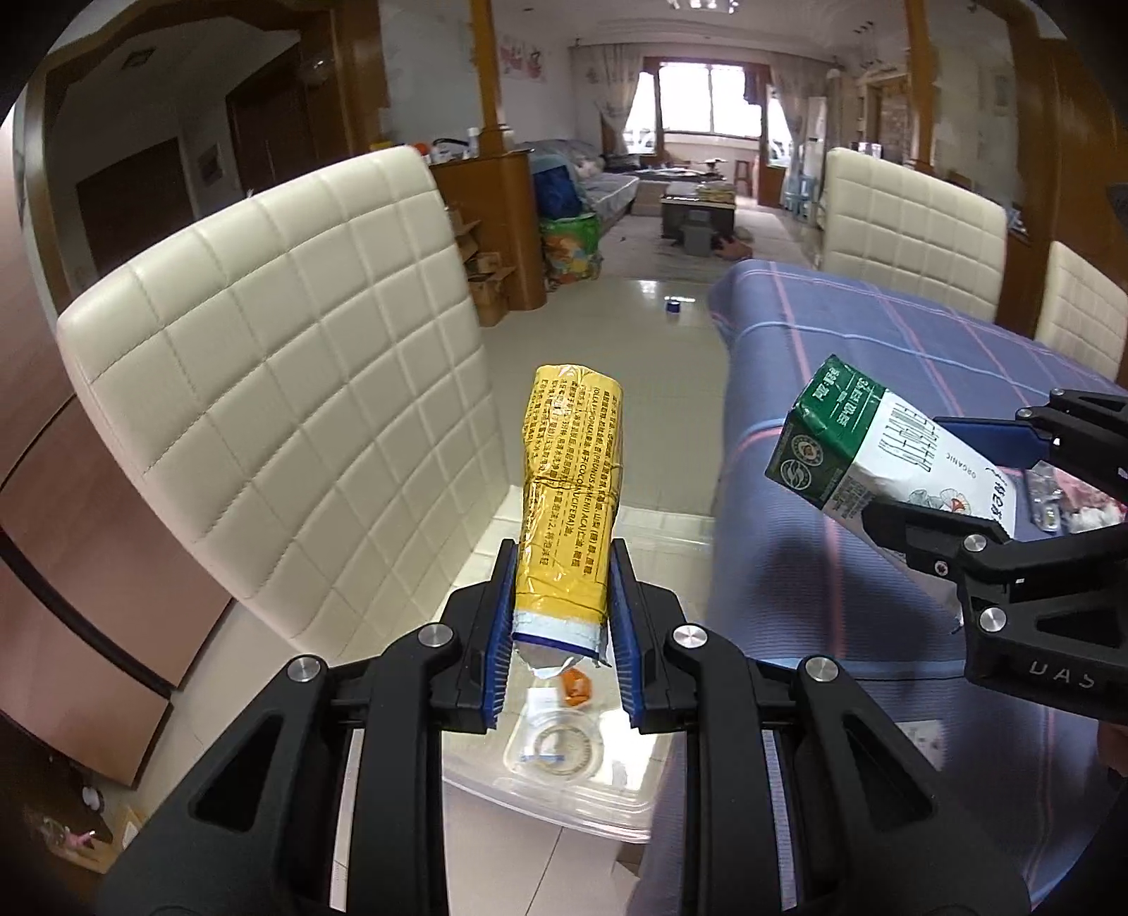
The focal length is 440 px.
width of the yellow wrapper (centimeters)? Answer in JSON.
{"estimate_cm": 2}

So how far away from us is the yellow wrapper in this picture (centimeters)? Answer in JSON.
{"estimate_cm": 12}

